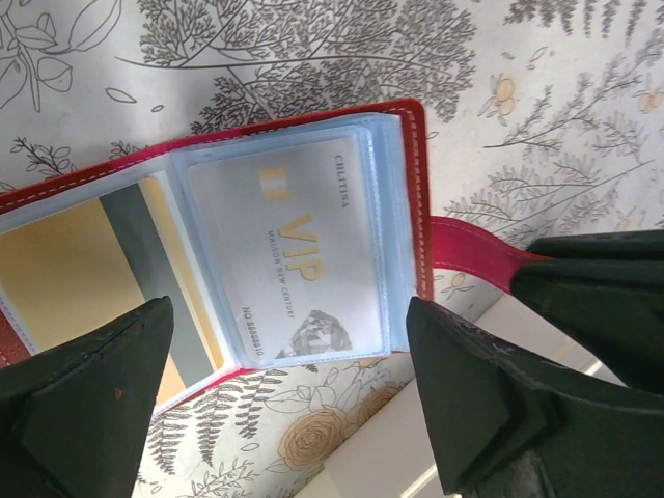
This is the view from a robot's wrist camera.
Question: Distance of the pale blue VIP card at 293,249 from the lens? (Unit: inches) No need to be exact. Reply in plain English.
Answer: The z-distance from the camera to the pale blue VIP card at 293,249 is 6 inches.

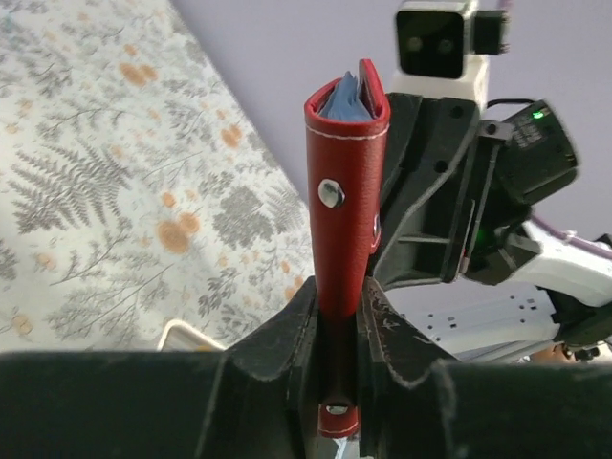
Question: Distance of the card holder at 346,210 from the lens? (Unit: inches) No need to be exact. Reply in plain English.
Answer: The z-distance from the camera to the card holder at 346,210 is 4 inches.

